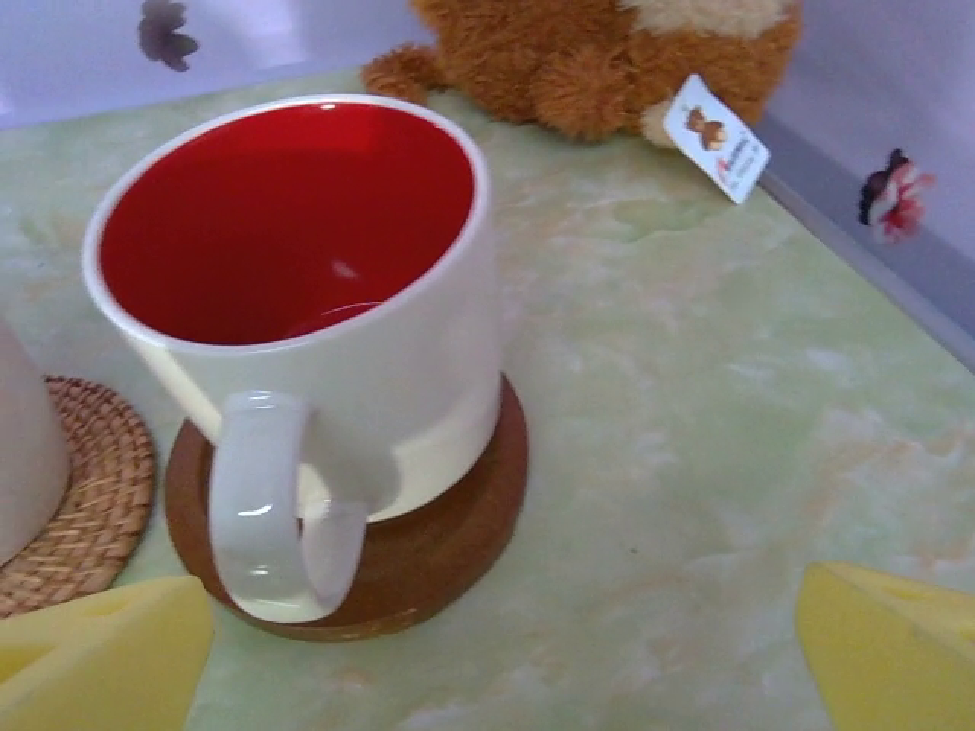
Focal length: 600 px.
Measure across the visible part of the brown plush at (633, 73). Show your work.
Physical span ≈ 21.5 cm
Edge pixels: (363, 73), (783, 73)
Span in pixels = 783 − 363 = 420 px
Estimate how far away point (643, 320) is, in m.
0.226
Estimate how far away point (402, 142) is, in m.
0.150
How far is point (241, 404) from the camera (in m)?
0.108
